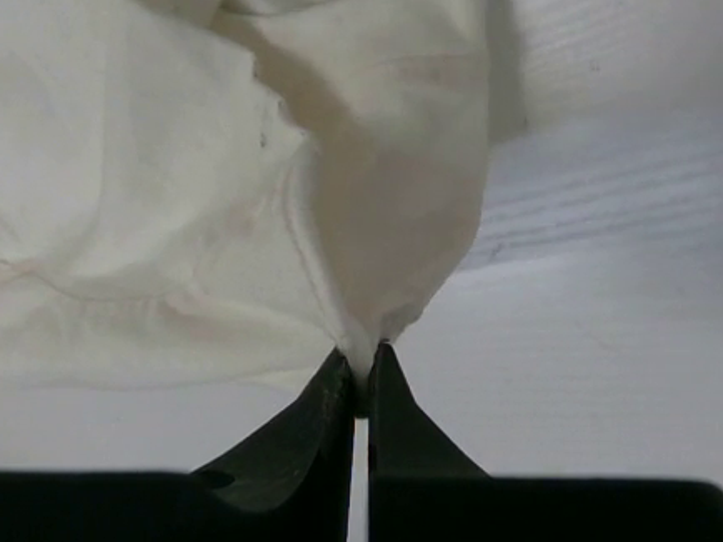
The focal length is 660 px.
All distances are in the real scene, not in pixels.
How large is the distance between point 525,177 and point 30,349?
26.1 centimetres

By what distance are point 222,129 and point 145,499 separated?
0.17m

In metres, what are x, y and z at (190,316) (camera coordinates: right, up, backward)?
(-0.069, -0.018, -0.267)

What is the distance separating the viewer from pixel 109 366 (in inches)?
12.02

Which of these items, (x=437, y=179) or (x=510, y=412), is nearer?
(x=437, y=179)

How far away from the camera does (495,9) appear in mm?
155

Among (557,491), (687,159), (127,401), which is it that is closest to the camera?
(557,491)

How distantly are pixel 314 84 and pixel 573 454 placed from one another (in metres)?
0.15

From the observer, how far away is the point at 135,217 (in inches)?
9.31

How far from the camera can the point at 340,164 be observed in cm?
18.1

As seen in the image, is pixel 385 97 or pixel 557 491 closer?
pixel 557 491

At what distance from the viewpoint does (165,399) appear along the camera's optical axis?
335 mm

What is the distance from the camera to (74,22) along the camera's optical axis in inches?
8.01

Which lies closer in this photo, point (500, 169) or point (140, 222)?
point (500, 169)

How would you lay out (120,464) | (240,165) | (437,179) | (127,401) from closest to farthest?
1. (437,179)
2. (240,165)
3. (127,401)
4. (120,464)

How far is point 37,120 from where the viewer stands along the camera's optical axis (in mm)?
238

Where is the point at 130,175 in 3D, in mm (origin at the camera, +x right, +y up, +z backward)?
(-78, 32, -226)

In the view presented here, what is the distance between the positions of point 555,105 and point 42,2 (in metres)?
0.16

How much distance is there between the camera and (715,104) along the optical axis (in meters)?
0.14

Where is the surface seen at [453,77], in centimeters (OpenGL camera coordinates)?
(2.3, 4.8, -16.2)

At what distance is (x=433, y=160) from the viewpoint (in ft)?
0.57

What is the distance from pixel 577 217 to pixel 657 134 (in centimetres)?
3.1

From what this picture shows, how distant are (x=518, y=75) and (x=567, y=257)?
0.05 m
